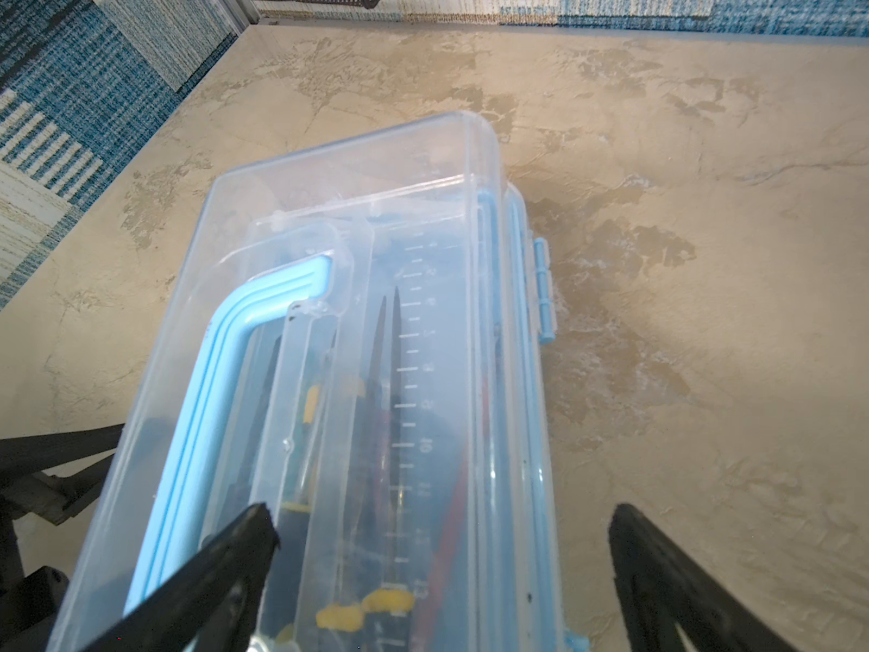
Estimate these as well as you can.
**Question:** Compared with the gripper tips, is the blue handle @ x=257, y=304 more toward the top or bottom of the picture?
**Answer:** The blue handle @ x=257, y=304 is nearer the top of the picture than the gripper tips.

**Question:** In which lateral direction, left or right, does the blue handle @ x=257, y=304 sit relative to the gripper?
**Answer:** Left, as far as I can tell.

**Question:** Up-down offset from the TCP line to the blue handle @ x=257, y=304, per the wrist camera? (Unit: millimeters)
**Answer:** 31 mm up in the tool frame.

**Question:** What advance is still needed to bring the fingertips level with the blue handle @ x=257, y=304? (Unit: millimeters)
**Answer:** 65 mm along the approach axis.

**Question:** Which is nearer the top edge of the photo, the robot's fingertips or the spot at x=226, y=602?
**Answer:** The robot's fingertips are nearer the top of the photo than the spot at x=226, y=602.

